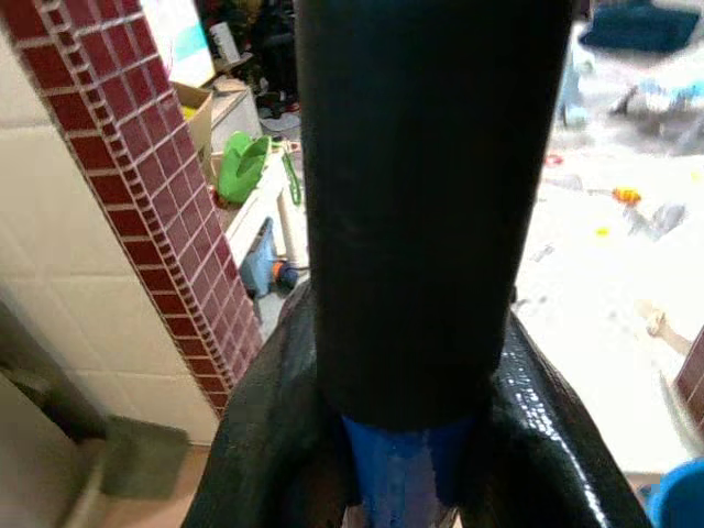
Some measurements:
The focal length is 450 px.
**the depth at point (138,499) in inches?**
around 34.5 inches

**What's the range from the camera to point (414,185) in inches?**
around 2.6 inches

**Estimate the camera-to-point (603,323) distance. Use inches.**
around 41.4 inches

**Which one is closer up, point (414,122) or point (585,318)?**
point (414,122)

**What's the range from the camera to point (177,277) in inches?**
around 23.7 inches

